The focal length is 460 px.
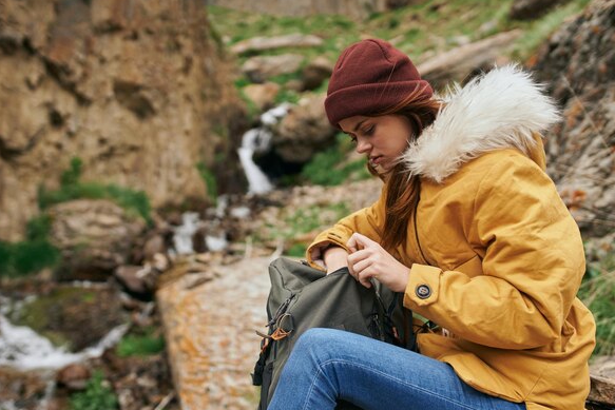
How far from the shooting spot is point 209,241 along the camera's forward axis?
7.90 meters

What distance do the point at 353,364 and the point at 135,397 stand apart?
3.17 m

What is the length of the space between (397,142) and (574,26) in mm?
3963

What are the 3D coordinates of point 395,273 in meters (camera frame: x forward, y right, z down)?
(1.43, 0.27, 0.21)

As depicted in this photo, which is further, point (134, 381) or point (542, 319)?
point (134, 381)

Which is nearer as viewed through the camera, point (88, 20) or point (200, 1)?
point (88, 20)

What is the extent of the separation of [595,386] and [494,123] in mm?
1185

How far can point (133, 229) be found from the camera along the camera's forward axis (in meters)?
7.42

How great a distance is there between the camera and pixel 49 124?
6.95 meters

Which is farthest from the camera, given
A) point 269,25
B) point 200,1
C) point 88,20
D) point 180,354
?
point 269,25

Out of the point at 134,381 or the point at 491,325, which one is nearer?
the point at 491,325

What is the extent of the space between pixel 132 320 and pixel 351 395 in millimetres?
4605

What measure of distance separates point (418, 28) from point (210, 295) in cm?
1903

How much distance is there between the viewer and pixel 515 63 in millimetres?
1551

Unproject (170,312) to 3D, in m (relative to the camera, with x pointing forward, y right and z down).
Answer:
(4.60, -1.38, 1.09)

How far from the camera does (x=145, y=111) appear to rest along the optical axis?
8855 millimetres

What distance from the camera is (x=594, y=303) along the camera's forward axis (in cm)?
269

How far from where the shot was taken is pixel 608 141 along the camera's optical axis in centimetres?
332

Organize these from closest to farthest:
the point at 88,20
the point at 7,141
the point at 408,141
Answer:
the point at 408,141 → the point at 7,141 → the point at 88,20

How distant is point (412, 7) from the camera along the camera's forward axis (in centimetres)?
2358

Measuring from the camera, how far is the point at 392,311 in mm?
1651

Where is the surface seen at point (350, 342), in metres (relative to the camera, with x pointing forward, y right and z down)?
(1.43, 0.14, 0.43)

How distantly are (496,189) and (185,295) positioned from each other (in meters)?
4.15
